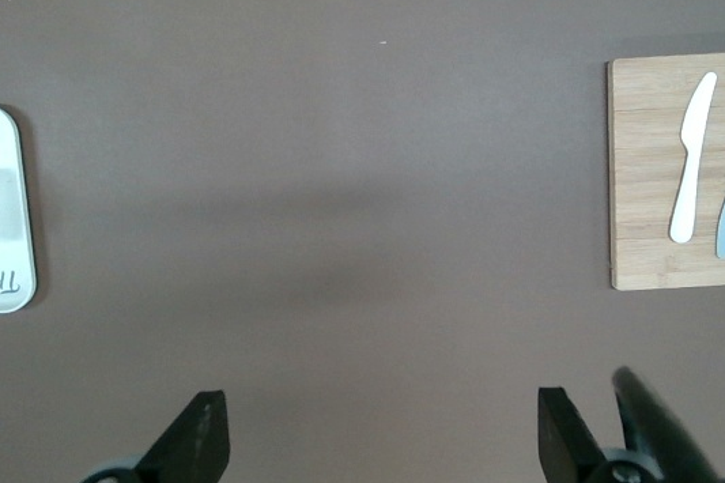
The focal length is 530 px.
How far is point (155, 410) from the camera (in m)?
0.57
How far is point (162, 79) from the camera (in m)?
0.54
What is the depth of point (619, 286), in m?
0.55
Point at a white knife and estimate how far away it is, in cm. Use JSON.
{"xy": [693, 128], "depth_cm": 52.6}
